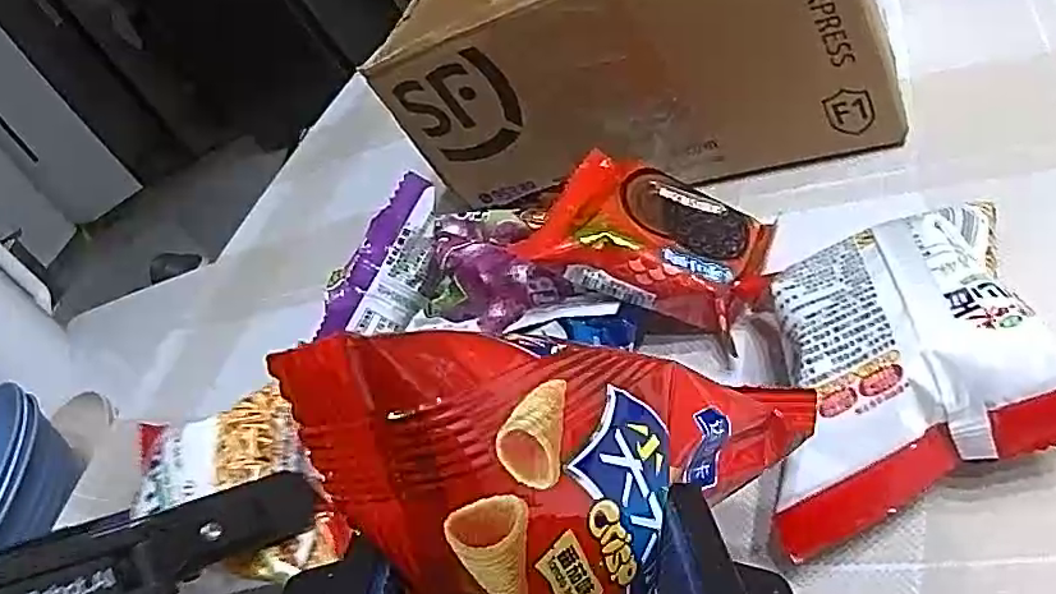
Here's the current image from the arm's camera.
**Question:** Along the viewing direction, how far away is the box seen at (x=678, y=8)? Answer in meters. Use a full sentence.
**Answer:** The depth of the box seen at (x=678, y=8) is 0.278m.

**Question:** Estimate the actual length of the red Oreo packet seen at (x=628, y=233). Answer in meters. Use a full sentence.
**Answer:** The span of the red Oreo packet seen at (x=628, y=233) along its longest direction is 0.083m.

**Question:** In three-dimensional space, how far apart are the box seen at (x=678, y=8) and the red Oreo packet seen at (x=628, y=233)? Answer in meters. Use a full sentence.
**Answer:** The red Oreo packet seen at (x=628, y=233) lies at a distance from the box seen at (x=678, y=8) of about 0.091m.

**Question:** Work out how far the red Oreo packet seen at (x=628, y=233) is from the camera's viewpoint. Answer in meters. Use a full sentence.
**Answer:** The photo places the red Oreo packet seen at (x=628, y=233) at a depth of 0.267m.

